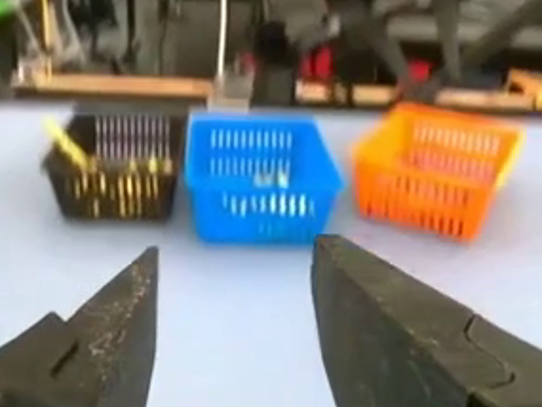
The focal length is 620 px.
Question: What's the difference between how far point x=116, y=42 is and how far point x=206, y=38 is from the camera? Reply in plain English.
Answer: It's 2108 millimetres farther away.

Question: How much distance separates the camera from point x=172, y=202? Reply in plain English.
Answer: Point x=172, y=202 sits about 490 millimetres away.

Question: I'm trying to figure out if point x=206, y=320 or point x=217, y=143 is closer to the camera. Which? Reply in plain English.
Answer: Point x=206, y=320 is nearer the lens.

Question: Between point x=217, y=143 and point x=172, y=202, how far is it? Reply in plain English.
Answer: Straight line: 103 millimetres.

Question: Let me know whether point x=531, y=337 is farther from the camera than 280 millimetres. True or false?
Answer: true

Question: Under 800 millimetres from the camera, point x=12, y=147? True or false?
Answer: true

